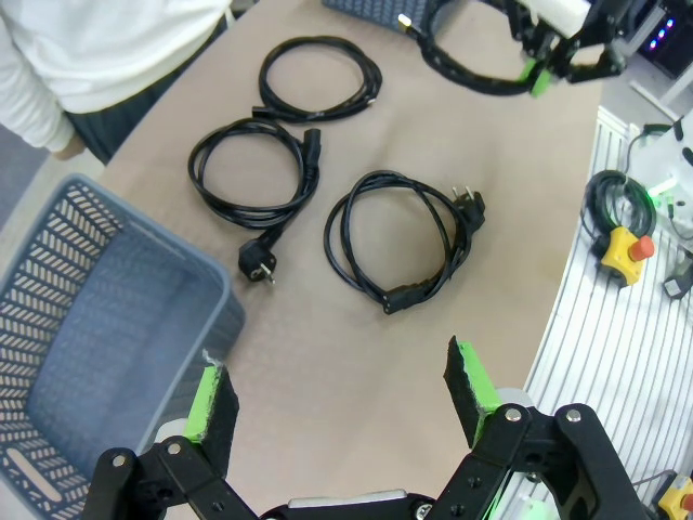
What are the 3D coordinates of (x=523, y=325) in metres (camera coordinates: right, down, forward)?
(0.205, 0.070, 0.428)

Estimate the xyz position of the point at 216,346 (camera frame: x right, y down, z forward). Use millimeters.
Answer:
(-119, 72, 333)

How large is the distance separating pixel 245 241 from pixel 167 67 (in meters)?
0.304

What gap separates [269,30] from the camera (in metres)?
0.536

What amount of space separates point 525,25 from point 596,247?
1.576 feet

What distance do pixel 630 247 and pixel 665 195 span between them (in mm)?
200

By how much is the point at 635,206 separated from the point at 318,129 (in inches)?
25.21

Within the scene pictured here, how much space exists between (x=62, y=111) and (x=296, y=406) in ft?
1.850

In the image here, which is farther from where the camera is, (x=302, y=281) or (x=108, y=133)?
(x=108, y=133)

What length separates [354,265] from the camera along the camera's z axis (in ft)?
1.395

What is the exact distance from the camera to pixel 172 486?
0.085 m

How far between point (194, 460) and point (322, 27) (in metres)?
0.624

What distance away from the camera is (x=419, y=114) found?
0.502m

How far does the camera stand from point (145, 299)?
0.407m

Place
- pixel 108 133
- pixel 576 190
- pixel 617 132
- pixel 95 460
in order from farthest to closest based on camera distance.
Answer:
1. pixel 617 132
2. pixel 108 133
3. pixel 576 190
4. pixel 95 460

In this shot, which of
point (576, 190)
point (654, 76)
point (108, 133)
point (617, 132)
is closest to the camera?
point (576, 190)

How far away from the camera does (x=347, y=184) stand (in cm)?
46.5

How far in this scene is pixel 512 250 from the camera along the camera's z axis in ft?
1.489

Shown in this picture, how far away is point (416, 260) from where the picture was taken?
44.2 cm

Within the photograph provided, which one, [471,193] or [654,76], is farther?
[654,76]

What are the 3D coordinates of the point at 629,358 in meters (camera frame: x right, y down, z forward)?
(0.508, 0.167, 0.570)

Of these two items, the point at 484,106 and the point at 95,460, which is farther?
the point at 484,106

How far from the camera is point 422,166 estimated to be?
47.8 centimetres
